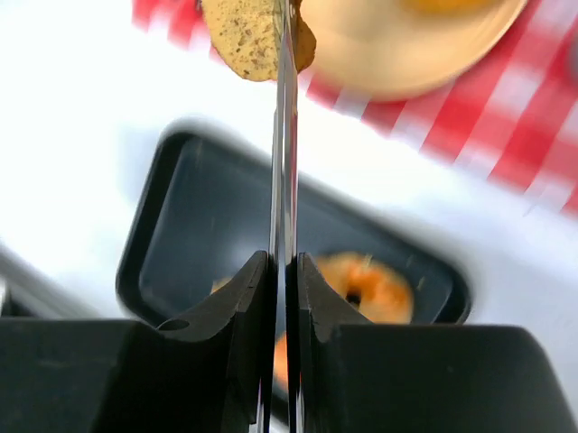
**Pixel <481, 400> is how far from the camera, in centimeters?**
Looks like 3.0 cm.

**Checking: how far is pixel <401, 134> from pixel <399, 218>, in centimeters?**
Approximately 7.5 cm.

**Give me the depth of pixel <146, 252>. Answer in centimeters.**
Close to 42.8 cm.

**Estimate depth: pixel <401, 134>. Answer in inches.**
Somewhere near 11.9 in.

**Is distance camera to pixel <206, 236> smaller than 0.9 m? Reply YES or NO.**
YES

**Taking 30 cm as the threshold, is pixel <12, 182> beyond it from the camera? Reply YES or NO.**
YES

